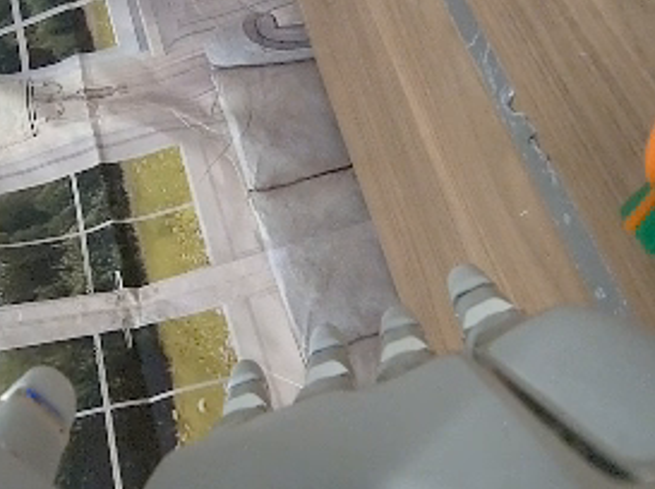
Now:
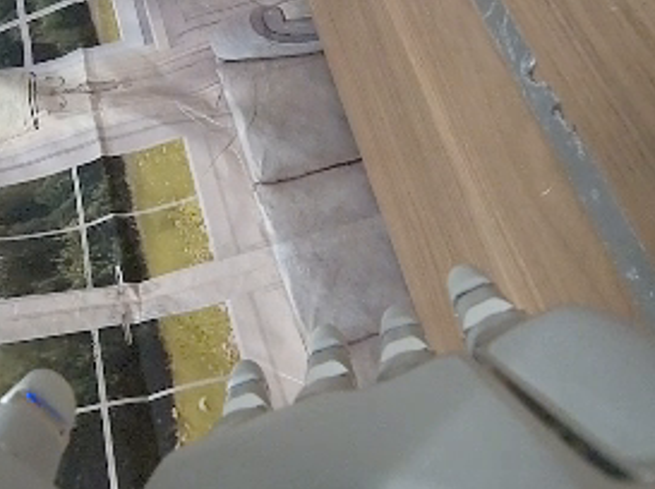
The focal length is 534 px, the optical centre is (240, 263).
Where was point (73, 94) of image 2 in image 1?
[70, 101]
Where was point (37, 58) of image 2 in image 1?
[33, 64]
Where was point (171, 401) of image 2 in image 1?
[171, 403]
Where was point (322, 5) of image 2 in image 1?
[314, 16]
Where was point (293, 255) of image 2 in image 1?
[287, 260]
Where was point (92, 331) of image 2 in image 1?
[94, 336]
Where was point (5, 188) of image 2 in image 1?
[6, 195]
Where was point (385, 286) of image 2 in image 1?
[375, 291]
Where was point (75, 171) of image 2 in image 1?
[73, 178]
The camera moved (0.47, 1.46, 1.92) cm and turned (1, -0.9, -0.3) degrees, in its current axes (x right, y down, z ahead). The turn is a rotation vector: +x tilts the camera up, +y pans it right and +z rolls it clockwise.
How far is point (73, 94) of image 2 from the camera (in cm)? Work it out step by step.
Match in image 1: (70, 101)
Lens distortion: small, but non-square pixels can throw off triangulation
Depth ~ 65.1 cm
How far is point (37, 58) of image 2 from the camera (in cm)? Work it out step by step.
Match in image 1: (33, 64)
Lens distortion: small, but non-square pixels can throw off triangulation
Depth ~ 70.0 cm
